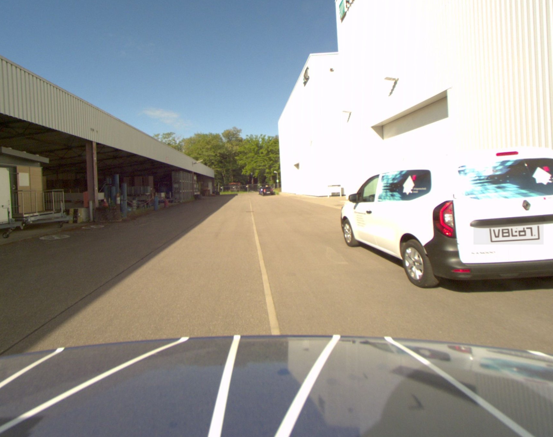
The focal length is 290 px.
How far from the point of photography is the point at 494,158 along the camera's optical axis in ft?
29.7

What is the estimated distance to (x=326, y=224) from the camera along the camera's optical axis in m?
12.1

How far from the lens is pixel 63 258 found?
22.0 ft

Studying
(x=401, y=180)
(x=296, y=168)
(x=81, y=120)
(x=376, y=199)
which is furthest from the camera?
(x=296, y=168)

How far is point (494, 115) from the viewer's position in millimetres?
8884

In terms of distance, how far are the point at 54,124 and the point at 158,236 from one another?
5970 mm

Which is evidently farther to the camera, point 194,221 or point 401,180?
point 194,221

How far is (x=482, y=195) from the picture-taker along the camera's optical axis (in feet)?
12.1

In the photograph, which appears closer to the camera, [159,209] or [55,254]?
[55,254]

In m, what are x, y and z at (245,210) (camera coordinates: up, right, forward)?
(0.62, -2.43, 21.42)

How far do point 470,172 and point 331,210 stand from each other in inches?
548

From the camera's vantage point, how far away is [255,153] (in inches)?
3086

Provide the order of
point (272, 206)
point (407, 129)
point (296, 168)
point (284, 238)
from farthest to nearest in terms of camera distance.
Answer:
point (296, 168) → point (272, 206) → point (407, 129) → point (284, 238)

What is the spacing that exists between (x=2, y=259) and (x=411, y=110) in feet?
48.9

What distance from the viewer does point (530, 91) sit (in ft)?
25.6

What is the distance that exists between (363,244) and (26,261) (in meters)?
7.62

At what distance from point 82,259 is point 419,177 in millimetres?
7164

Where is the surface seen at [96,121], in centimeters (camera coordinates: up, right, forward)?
(467, -877, 1283)

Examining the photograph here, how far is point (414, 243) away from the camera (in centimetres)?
422

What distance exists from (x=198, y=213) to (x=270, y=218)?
5.18 m

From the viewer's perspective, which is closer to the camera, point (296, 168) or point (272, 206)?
point (272, 206)

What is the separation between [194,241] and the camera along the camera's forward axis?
29.4 ft

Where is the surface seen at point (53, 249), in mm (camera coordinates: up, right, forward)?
(-901, -6440, 7813)
